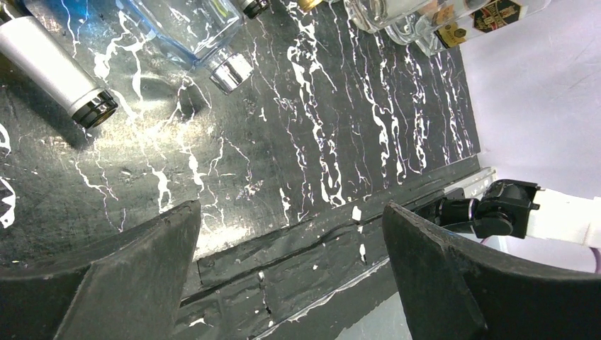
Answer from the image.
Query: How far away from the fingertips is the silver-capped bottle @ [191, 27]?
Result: 0.16 m from the fingertips.
